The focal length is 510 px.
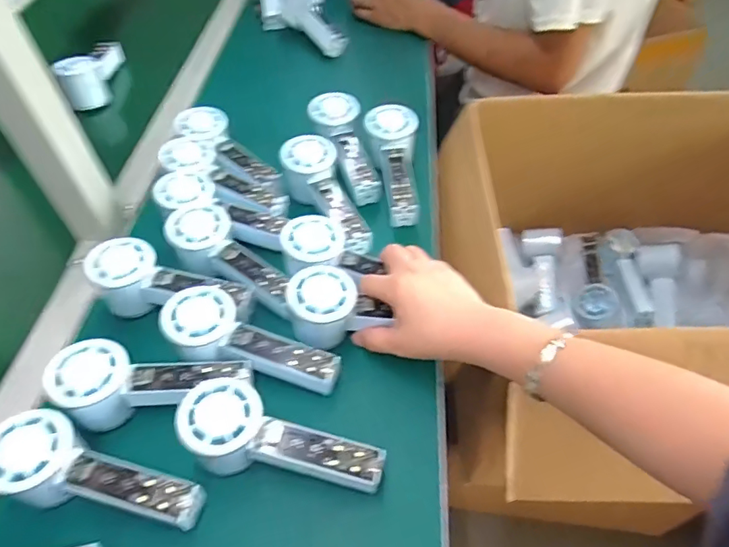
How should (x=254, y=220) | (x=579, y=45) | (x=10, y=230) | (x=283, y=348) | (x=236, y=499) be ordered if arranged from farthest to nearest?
(x=10, y=230)
(x=579, y=45)
(x=254, y=220)
(x=283, y=348)
(x=236, y=499)

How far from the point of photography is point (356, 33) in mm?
834

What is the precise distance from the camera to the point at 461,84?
105.7 cm

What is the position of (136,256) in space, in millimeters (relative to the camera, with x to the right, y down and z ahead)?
(-214, -16, 475)

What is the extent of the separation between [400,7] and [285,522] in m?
0.757

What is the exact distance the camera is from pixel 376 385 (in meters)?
0.443

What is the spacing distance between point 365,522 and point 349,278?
7.70 inches

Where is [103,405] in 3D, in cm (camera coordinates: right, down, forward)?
(-20.4, 10.3, 39.6)

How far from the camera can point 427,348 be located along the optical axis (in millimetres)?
424

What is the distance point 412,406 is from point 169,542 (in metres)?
0.212

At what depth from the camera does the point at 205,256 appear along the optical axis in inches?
19.73

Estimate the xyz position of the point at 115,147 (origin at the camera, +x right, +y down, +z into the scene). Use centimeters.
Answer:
(-40.0, -20.3, 81.6)

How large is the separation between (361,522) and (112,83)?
73.3 centimetres

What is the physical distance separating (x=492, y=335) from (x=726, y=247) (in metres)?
0.571

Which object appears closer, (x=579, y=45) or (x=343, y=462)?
(x=343, y=462)

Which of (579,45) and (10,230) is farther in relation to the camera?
(10,230)

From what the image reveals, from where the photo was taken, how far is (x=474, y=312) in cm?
40.9

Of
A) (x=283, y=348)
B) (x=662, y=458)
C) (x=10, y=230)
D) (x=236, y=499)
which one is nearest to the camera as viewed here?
(x=662, y=458)

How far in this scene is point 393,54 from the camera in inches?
30.91

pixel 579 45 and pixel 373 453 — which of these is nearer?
pixel 373 453

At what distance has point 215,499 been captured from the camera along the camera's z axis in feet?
1.289

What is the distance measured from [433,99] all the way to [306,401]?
483 millimetres

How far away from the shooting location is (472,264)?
20.56 inches
